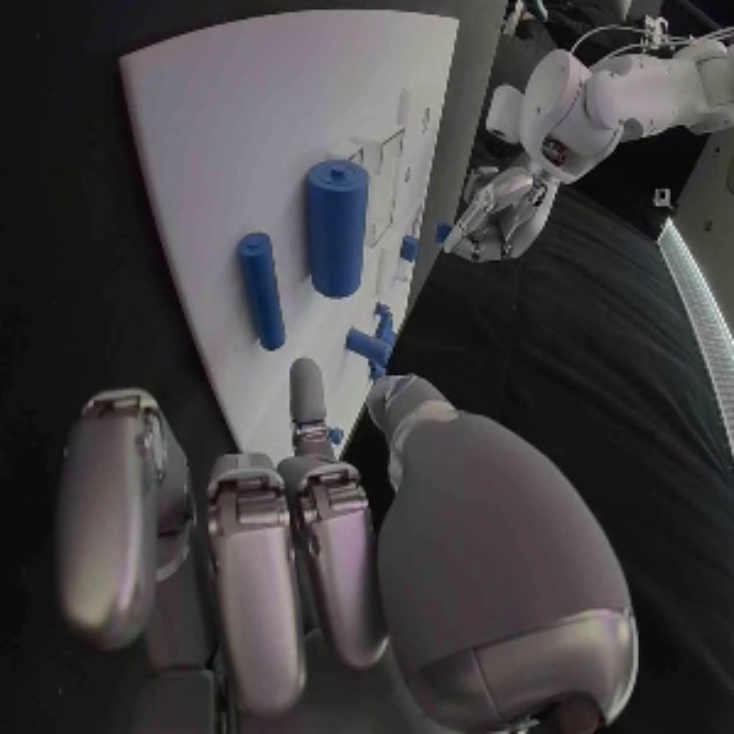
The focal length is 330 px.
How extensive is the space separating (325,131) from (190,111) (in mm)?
93

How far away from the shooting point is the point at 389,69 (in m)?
0.207

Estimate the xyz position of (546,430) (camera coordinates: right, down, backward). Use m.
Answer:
(0.594, 0.159, -0.983)

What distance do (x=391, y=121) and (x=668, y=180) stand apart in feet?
11.571

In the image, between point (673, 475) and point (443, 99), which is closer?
point (443, 99)

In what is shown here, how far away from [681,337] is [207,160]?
2.335 metres

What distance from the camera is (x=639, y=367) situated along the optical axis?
1.210 meters

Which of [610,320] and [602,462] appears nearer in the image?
[602,462]

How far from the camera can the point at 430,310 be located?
4.057ft

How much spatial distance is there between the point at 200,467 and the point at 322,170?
0.141 m

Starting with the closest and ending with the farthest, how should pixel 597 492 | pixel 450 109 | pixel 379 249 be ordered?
pixel 379 249 → pixel 450 109 → pixel 597 492

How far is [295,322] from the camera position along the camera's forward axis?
213 mm

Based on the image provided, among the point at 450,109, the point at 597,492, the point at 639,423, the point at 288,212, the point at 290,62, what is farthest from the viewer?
the point at 639,423

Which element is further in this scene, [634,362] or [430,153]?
[634,362]

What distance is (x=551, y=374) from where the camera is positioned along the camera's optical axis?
1.120 m

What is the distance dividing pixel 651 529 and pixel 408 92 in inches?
48.66

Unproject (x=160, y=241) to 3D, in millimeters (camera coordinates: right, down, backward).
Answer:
(-72, -36, -102)

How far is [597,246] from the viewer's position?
1794 mm

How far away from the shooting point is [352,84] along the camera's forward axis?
174 millimetres

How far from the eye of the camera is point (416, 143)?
30.3 centimetres

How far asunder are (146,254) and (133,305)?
0.015 m

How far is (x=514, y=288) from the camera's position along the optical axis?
4.529 feet

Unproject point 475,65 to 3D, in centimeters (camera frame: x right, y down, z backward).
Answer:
(17.0, -41.8, -46.6)
